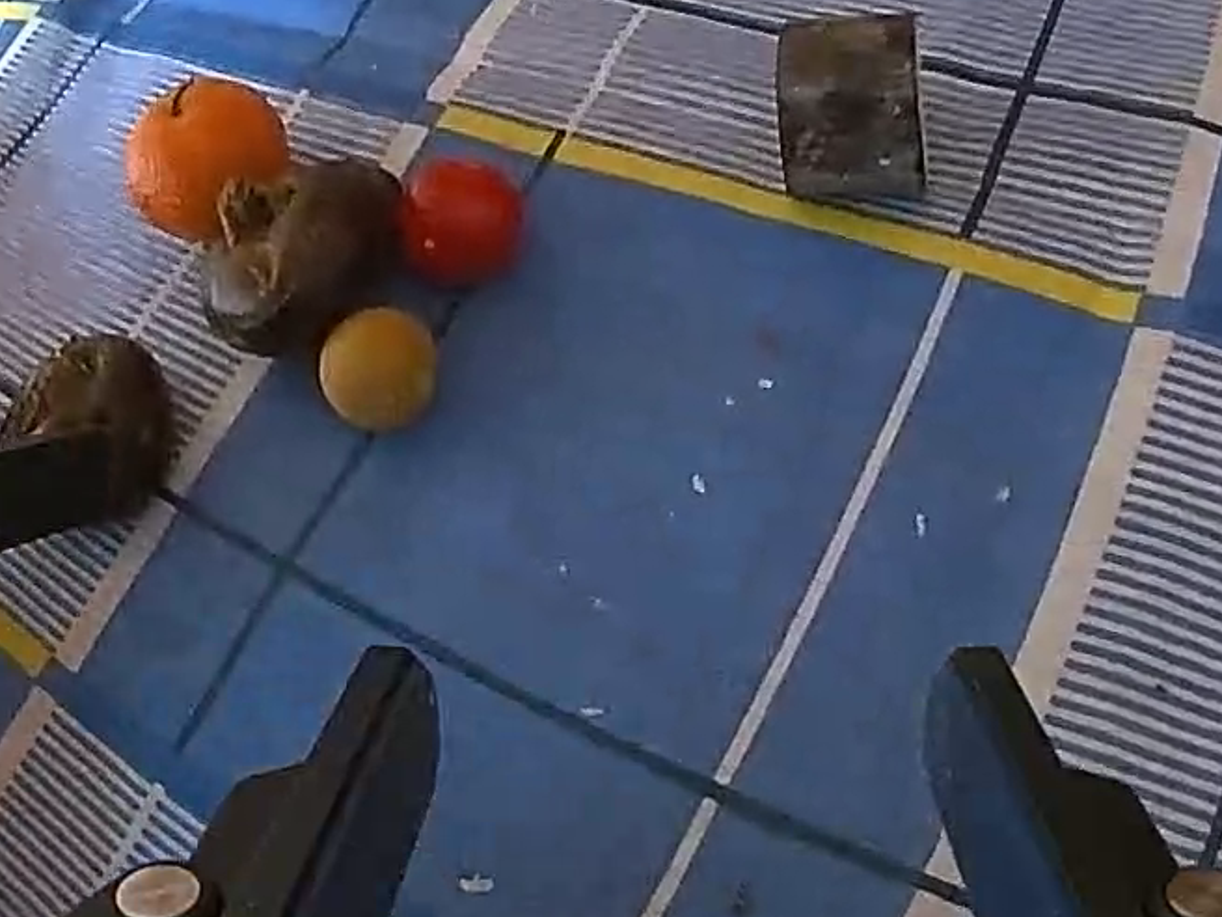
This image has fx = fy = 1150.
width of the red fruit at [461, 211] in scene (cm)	2.5
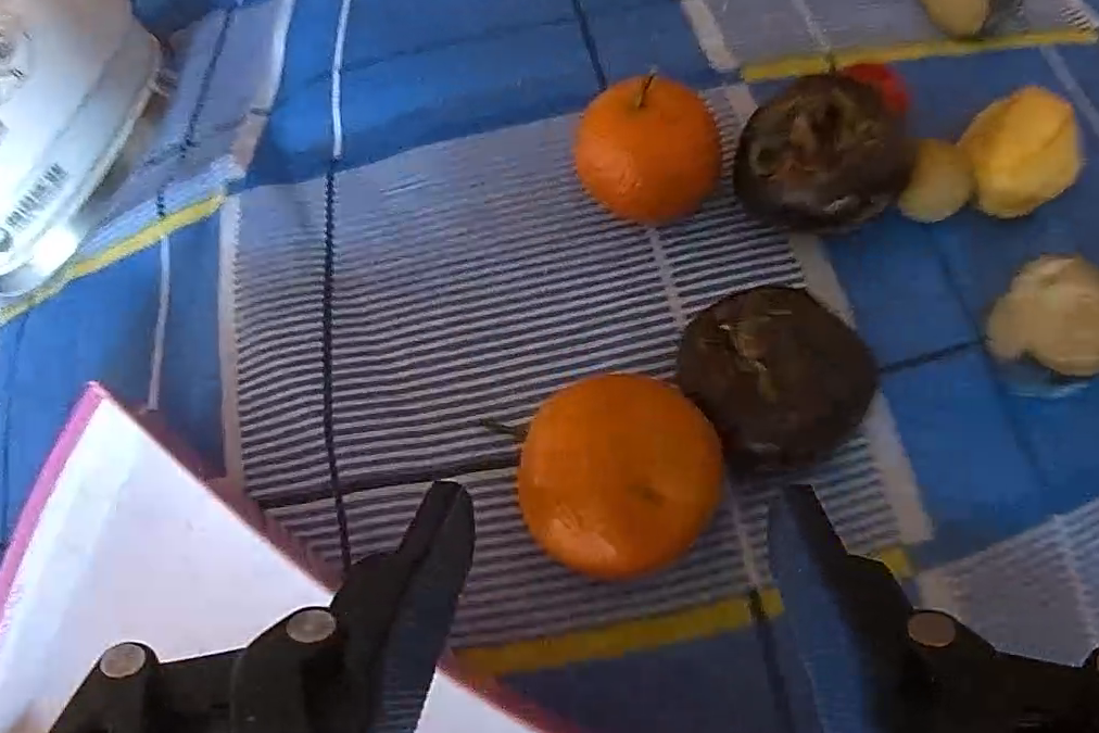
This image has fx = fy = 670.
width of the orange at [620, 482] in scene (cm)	4.0
